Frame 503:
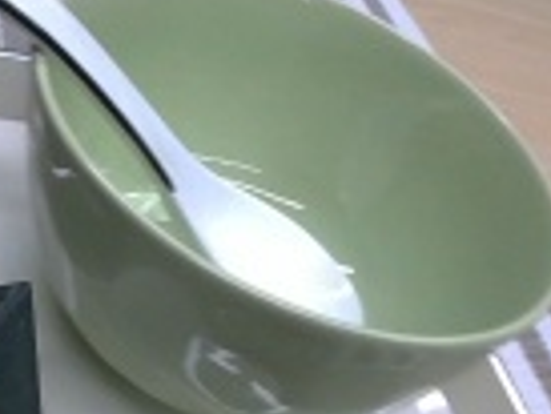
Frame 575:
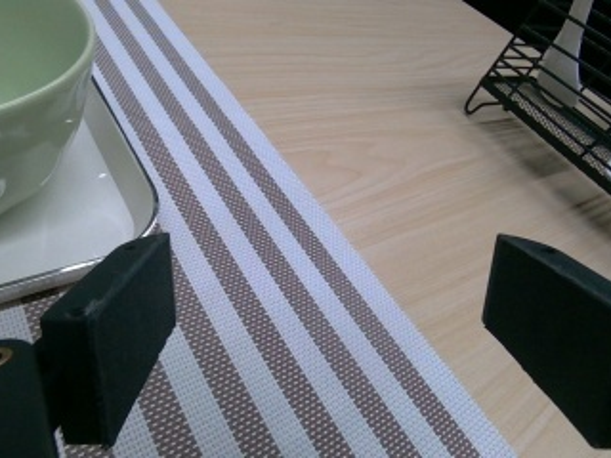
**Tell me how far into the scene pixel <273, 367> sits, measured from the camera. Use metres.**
0.155 m

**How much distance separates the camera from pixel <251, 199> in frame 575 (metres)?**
0.210 m

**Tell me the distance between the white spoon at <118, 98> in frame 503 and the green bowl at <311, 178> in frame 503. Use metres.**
0.085 m

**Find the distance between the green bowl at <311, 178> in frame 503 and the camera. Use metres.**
0.248 m

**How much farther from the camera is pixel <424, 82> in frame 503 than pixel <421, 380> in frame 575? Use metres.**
0.064 m

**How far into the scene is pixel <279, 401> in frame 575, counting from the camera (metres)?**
0.147 m

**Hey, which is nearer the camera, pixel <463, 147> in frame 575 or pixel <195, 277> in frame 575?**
Pixel <195, 277> in frame 575

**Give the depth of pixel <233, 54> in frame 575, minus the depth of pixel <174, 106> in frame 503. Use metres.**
0.072 m

